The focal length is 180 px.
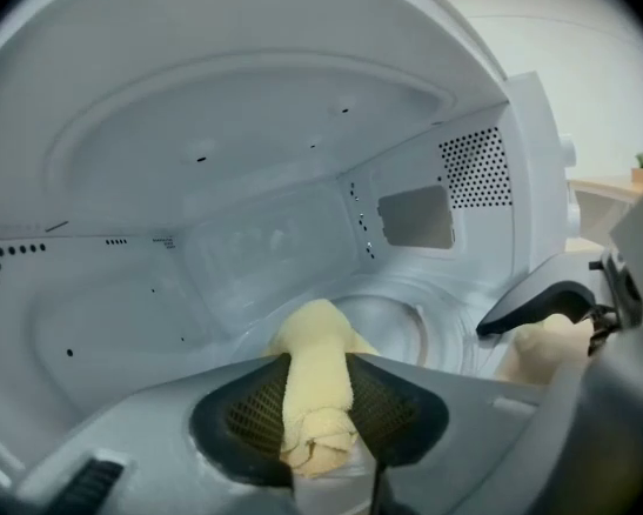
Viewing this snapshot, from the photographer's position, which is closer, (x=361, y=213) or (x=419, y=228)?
(x=419, y=228)

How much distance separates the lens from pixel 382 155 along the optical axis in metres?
0.21

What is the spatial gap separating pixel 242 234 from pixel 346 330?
0.697 ft

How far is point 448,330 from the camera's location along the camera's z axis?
0.436 feet

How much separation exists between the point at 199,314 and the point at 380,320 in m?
0.23

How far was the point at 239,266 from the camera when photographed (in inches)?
9.99

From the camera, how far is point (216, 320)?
233 mm

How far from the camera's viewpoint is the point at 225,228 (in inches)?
9.35

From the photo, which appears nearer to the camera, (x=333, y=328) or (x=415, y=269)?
(x=333, y=328)

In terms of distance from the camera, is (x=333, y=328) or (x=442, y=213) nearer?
(x=333, y=328)

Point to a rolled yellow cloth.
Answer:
[314,376]

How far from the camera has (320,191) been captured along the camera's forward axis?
29.2 cm

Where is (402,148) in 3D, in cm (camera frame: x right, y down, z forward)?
(9.3, -12.6, 17.9)

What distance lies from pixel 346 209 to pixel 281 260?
14.5 centimetres

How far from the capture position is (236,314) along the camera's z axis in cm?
25.5

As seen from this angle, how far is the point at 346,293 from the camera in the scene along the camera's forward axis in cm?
26.2

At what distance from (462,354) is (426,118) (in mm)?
202

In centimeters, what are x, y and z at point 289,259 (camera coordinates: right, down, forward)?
(-5.2, 0.3, 28.9)

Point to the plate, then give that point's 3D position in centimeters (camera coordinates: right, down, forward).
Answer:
[402, 320], at (8.7, 6.6, 17.3)
